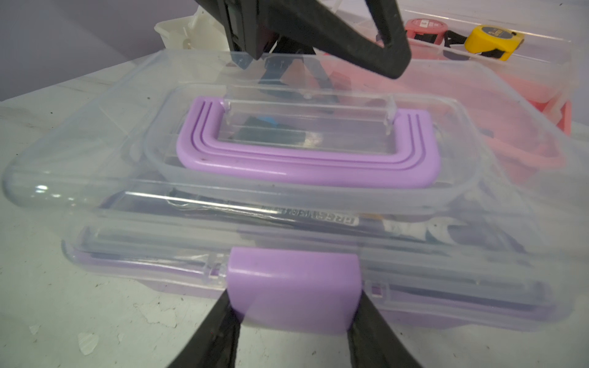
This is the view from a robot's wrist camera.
Q1. Can you tell how far the surface at (75,341) is from the camera? No need to be exact.
A1. Roughly 15 centimeters

Q2. Let me check the distance from the surface at (442,42) to the surface at (186,317). No need to be exact.
A2. Roughly 44 centimeters

Q3. How do the surface at (242,351) and the surface at (391,48) compare, which is closer to the camera?
A3. The surface at (391,48)

Q4. In this picture, how far from the camera is the surface at (368,351)? No need to be exact.
A4. Roughly 7 centimeters

Q5. How much farther from the viewer is the surface at (186,317) than the surface at (332,164)? No need to be exact.
A5. Roughly 8 centimeters

